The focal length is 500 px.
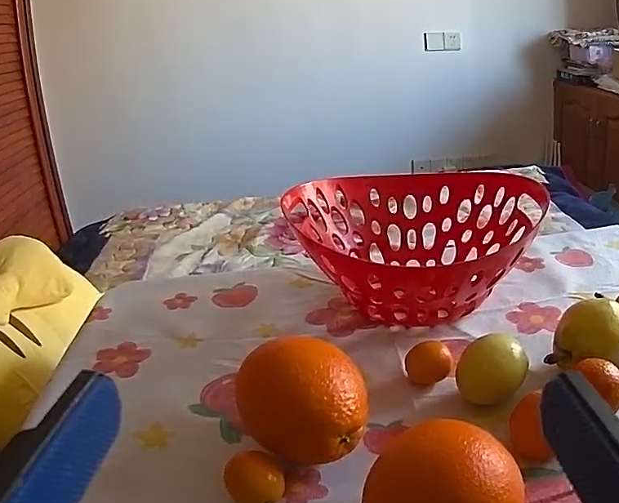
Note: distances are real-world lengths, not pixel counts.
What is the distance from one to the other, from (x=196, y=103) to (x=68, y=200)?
0.828 m

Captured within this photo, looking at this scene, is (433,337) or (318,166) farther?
(318,166)

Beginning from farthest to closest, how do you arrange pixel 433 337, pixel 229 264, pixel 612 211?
pixel 612 211 → pixel 229 264 → pixel 433 337

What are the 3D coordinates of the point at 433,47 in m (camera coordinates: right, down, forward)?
(0.560, -0.928, 2.108)

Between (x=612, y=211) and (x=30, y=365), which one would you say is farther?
(x=612, y=211)

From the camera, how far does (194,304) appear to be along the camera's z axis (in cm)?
51.6

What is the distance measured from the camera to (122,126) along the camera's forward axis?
2172mm

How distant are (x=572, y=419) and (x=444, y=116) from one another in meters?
2.337

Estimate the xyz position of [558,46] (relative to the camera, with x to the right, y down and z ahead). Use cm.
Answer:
(120.6, -99.2, 207.1)

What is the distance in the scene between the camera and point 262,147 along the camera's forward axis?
2.267 meters

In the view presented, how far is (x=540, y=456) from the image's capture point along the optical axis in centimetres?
27.0

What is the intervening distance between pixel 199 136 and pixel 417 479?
2.188 metres

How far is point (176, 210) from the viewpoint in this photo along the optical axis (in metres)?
1.527

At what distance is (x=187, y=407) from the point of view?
36.7 centimetres

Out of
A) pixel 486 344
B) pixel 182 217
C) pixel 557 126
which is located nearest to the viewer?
pixel 486 344

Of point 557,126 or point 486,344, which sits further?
point 557,126

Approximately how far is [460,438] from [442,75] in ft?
7.275

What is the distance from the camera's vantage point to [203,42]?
204.2 cm

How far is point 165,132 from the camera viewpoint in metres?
2.203

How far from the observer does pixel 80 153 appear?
220.9cm

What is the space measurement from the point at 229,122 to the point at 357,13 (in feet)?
2.481

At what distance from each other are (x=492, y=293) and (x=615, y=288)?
135 mm

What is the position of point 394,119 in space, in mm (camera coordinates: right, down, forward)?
(393, -610, 2246)
